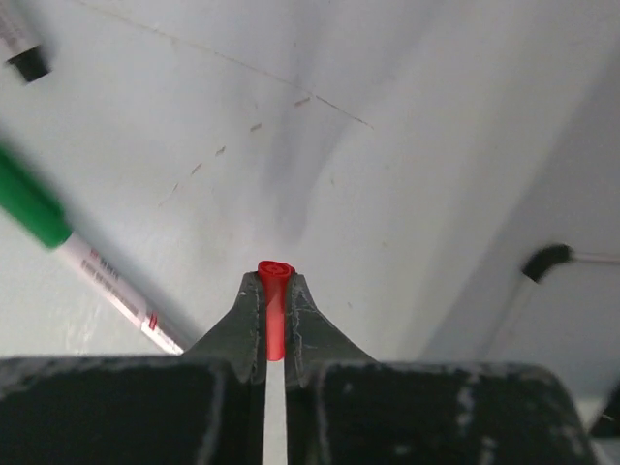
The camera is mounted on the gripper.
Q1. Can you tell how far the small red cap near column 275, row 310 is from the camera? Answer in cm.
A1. approx. 10.6 cm

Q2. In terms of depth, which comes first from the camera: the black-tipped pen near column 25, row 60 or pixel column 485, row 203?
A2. the black-tipped pen near column 25, row 60

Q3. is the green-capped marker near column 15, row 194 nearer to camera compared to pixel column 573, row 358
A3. yep

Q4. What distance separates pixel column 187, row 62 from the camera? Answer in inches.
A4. approx. 5.4 in

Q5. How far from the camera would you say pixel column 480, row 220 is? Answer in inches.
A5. approx. 8.1 in

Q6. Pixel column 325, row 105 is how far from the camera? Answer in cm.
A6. approx. 15.7 cm

